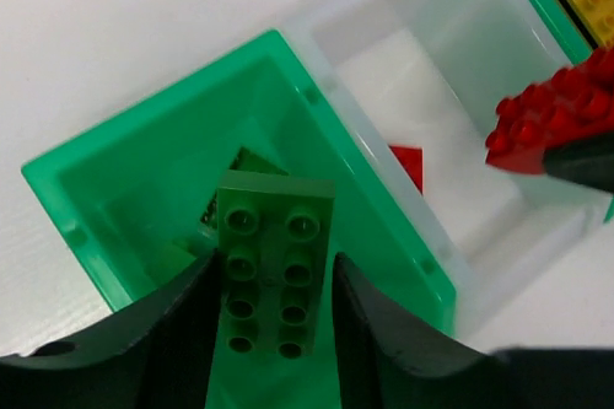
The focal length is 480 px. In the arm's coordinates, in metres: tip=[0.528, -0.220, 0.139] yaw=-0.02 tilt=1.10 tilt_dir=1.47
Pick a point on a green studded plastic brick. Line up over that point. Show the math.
Green studded plastic brick: pixel (275, 216)
Spot straight below the gripper: (275, 259)
Offset right in the picture ≈ -0.003 m
Offset up in the picture ≈ 0.009 m
Picture right, in the arm's axes = (cos(yaw), sin(yaw)) = (cos(-0.02), sin(-0.02)) = (1.000, -0.020)
Picture up, in the arm's axes = (-sin(yaw), cos(yaw)) = (0.020, 1.000)
Move = offset right × picture right + offset up × picture up = -0.003 × (1.000, -0.020) + 0.009 × (0.020, 1.000) = (-0.003, 0.009) m
Target = tip + move = (0.528, -0.220) + (-0.003, 0.009) = (0.525, -0.211) m
Distance to move = √((-0.003)² + 0.009²) = 0.009 m
Lined up before moving (within 0.02 m)? 0.009 < 0.02, so yes
